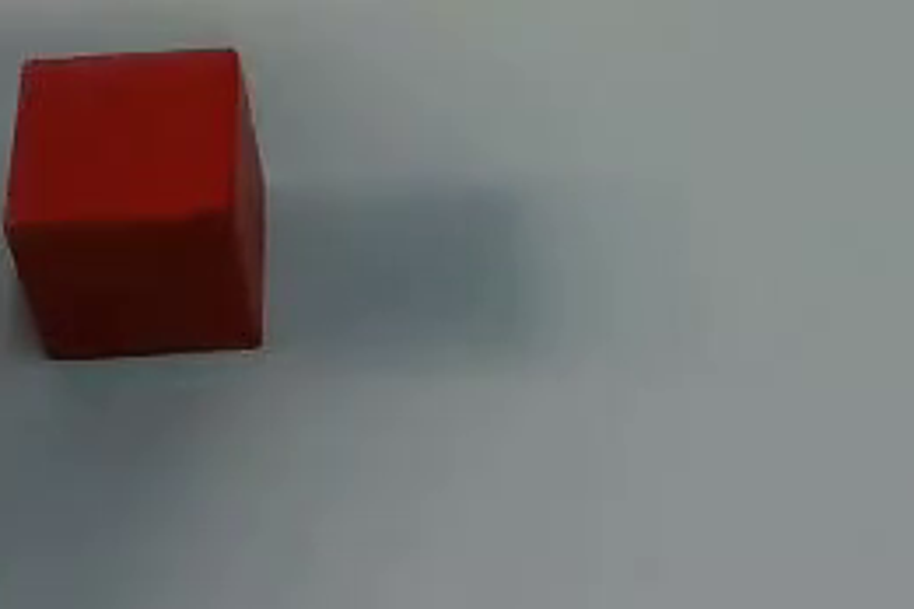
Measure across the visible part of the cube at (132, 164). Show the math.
Actual size ≈ 6.8 cm
Endpoints: (128, 52), (140, 353)
Size in pixels = √((140 - 128)² + (353 - 52)²) = 301 px
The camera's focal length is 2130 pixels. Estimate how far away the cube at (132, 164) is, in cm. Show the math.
Distance from the camera = focal length × actual size / size in pixels = 2130 × 6.8 / 301 = 48.1 cm
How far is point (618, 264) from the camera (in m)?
0.50
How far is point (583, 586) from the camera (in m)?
0.44
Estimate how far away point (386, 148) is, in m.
0.53
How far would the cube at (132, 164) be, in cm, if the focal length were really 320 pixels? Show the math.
Distance from the camera = focal length × actual size / size in pixels = 320 × 6.8 / 301 = 7.2 cm
